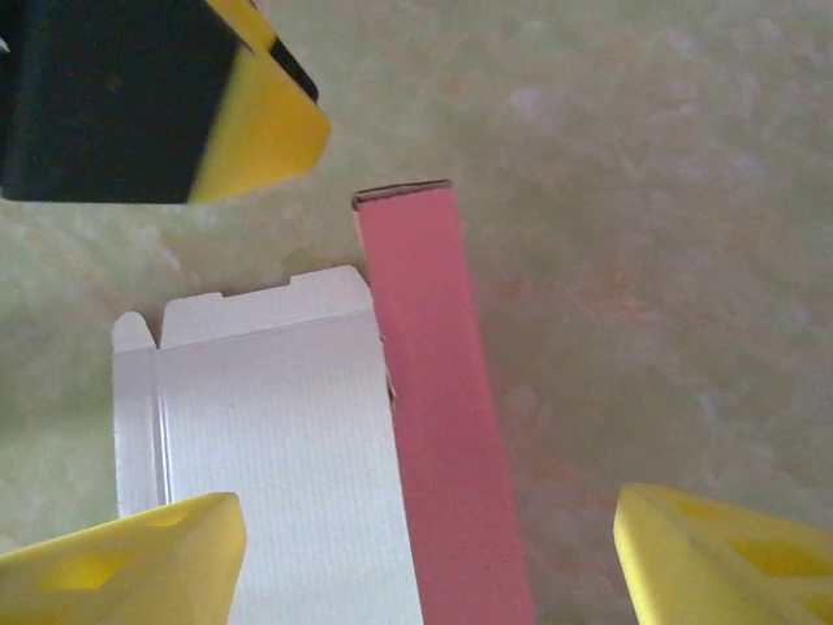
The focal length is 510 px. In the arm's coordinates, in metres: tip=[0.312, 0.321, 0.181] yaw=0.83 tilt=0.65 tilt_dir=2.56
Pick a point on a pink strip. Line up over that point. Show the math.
Pink strip: pixel (466, 546)
Spot straight below the gripper: (446, 486)
Gap right in the image ~ 0.004 m
Gap up in the image ~ -0.015 m
Image right, in the arm's axes = (cos(yaw), sin(yaw)) = (cos(0.83), sin(0.83)) = (0.675, 0.738)
Image up, in the arm's axes = (-sin(yaw), cos(yaw)) = (-0.738, 0.675)
Move = gap right * image right + gap up * image up = 0.004 * (0.675, 0.738) + (-0.015) * (-0.738, 0.675) = (0.014, -0.007) m
Goal = tip + move = (0.312, 0.321) + (0.014, -0.007) = (0.326, 0.314) m
Distance to move = sqrt(0.014**2 + (-0.007)**2) = 0.016 m
Lined up to begin with (within 0.02 m)? 0.016 < 0.02, so yes
